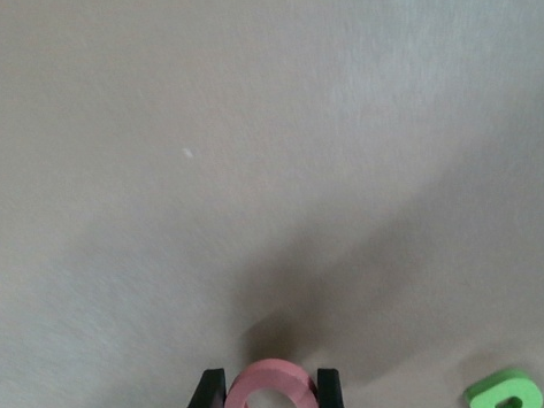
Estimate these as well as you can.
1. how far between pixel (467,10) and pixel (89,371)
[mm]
Just about 198 millimeters.
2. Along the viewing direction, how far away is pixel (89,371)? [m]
The camera is 0.181 meters from pixel (89,371).
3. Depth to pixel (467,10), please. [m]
0.153 meters or so.
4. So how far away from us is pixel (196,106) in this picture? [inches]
I'd estimate 6.6 inches.
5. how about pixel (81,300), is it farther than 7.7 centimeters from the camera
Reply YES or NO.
YES.
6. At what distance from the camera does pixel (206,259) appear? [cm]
It's about 17.1 centimeters away.
